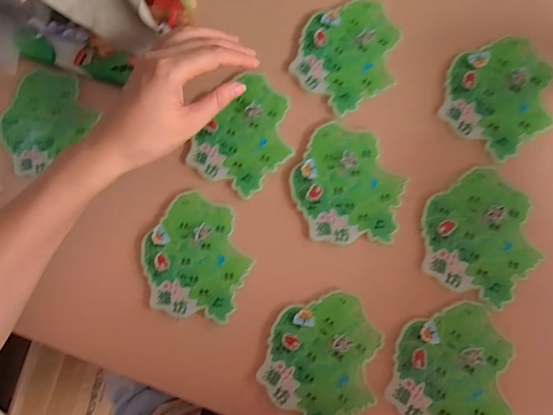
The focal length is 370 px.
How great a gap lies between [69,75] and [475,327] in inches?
17.43

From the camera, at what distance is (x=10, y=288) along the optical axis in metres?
0.280

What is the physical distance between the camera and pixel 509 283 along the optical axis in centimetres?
29.4

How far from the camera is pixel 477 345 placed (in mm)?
290

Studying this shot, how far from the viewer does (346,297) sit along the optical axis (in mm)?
315

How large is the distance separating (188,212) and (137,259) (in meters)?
0.063

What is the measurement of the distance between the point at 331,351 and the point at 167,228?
0.181 metres

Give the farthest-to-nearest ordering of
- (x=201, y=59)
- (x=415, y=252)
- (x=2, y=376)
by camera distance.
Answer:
(x=2, y=376) → (x=415, y=252) → (x=201, y=59)

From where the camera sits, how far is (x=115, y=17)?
13.47 inches

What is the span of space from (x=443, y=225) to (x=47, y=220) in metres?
0.308

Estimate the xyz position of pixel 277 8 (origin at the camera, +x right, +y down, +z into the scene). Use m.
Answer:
(0.002, -0.194, 0.360)

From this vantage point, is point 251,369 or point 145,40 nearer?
point 251,369

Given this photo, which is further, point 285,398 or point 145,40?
point 145,40

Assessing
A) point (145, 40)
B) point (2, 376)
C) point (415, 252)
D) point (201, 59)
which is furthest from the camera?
point (2, 376)

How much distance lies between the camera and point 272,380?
1.027 feet

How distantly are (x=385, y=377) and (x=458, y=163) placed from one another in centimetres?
19.4

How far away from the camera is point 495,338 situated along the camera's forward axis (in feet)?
0.947

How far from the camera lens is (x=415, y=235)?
0.313 metres

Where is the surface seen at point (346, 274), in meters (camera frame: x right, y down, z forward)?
(0.062, 0.059, 0.320)

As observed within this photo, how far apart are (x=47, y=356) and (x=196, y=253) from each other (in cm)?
51.9

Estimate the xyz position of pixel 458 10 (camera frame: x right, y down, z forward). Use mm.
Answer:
(172, -185, 335)

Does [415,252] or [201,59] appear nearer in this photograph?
[201,59]

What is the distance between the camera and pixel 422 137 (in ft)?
1.063
